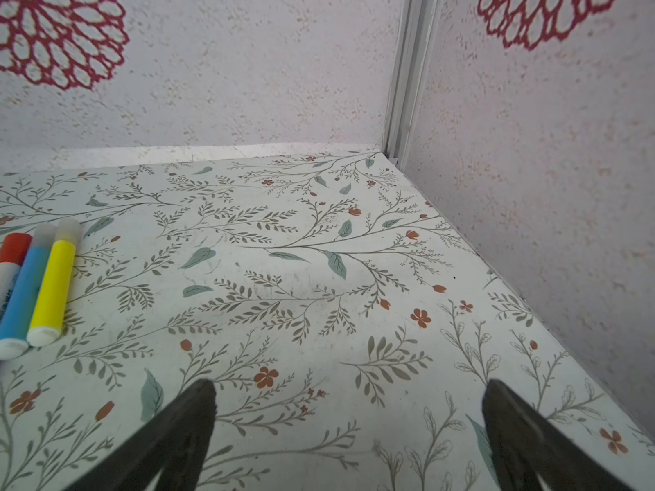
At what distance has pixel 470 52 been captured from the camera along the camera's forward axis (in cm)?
32.7

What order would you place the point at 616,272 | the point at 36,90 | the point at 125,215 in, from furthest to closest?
the point at 36,90 > the point at 125,215 > the point at 616,272

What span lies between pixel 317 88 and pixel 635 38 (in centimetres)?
36.2

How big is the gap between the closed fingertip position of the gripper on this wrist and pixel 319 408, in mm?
97

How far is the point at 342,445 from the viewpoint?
16.4cm

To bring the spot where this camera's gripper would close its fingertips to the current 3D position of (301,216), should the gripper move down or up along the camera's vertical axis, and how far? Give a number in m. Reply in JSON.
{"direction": "up", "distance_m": 0.080}

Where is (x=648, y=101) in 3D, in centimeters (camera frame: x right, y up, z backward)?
(23.6, 9.9, -17.9)

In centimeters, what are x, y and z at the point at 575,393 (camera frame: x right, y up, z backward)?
(17.7, -9.8, -18.2)

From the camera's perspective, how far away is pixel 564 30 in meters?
0.224

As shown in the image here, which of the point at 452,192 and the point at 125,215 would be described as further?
the point at 452,192

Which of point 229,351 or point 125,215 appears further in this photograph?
point 125,215

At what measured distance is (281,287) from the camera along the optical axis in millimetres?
247

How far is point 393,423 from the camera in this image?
0.562 ft

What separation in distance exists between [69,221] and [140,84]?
19.6cm

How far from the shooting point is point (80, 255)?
10.54 inches

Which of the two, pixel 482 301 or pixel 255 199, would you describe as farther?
pixel 255 199

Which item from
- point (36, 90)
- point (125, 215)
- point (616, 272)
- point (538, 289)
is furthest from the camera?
point (36, 90)

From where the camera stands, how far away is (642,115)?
183 millimetres

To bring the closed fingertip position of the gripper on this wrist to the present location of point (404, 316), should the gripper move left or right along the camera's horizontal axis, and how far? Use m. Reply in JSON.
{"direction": "right", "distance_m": 0.058}

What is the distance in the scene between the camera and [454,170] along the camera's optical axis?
1.256 ft

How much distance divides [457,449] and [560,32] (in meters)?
0.331

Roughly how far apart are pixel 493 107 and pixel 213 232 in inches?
13.61

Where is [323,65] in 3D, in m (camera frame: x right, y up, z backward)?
(-0.004, 0.259, -0.415)

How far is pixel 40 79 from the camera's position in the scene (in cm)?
35.8

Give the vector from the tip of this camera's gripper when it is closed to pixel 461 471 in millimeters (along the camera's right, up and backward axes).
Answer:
(70, -73, -59)

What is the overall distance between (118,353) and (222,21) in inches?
14.80

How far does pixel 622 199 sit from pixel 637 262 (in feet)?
0.160
